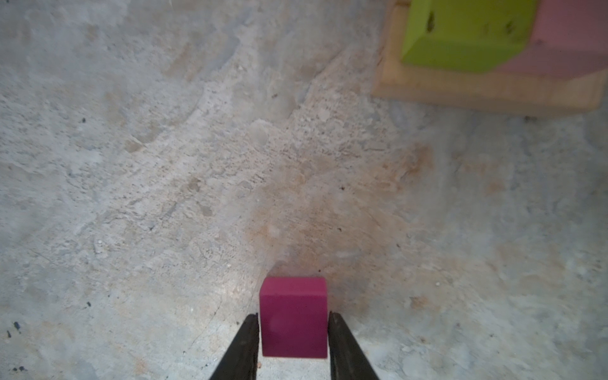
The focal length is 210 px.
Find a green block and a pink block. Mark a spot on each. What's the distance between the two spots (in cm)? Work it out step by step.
Green block: at (461, 34), depth ≈ 6.1 cm
Pink block: at (292, 297), depth ≈ 8.9 cm
Gap across the image ≈ 9.5 cm
Depth gap = 8.9 - 6.1 = 2.8 cm
Total distance = √(gap across the image² + depth gap²) = √(9.5² + 2.8²) = 9.9 cm
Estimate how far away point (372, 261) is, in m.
0.103
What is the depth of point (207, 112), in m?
0.100
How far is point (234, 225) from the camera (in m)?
0.106
